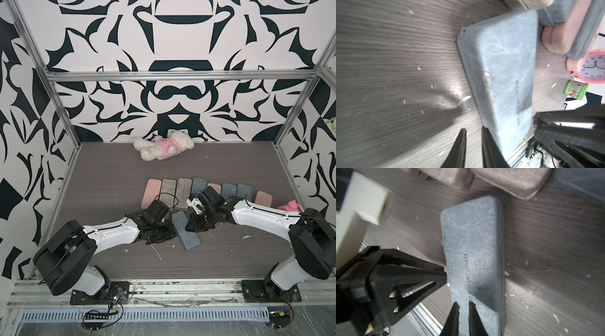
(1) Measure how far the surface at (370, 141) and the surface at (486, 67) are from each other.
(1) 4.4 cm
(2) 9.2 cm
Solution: (2) 9.2 cm
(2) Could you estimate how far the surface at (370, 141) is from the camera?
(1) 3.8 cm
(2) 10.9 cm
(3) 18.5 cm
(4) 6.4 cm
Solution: (4) 6.4 cm
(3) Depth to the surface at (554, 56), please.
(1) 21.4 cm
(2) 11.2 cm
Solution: (1) 21.4 cm
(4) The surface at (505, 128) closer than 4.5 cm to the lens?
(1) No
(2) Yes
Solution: (1) No
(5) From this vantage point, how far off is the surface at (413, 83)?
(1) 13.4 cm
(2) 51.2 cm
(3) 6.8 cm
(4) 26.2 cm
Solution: (3) 6.8 cm
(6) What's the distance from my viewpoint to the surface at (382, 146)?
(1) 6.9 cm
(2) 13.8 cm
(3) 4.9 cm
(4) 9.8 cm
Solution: (1) 6.9 cm
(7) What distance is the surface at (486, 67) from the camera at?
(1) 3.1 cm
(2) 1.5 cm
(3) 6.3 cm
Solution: (3) 6.3 cm
